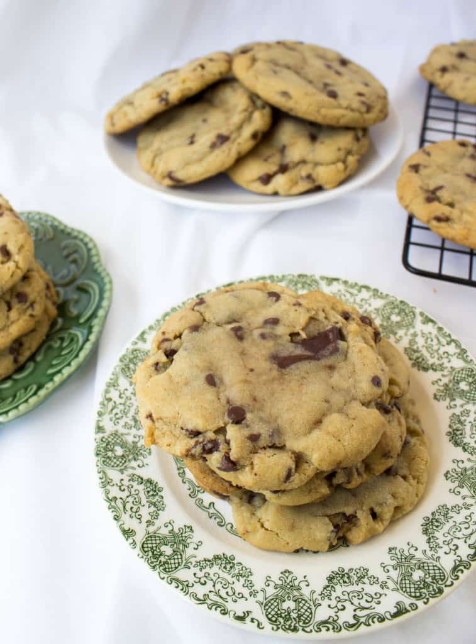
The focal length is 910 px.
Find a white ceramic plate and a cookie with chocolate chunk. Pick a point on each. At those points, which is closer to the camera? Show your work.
White ceramic plate: pixel (248, 199), depth ≈ 55.2 cm
Cookie with chocolate chunk: pixel (264, 386), depth ≈ 39.3 cm
Compare the depths: 39.3 < 55.2
Closer: cookie with chocolate chunk
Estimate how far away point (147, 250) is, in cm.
55.7
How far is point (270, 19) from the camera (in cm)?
70.3
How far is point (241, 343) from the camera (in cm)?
40.8
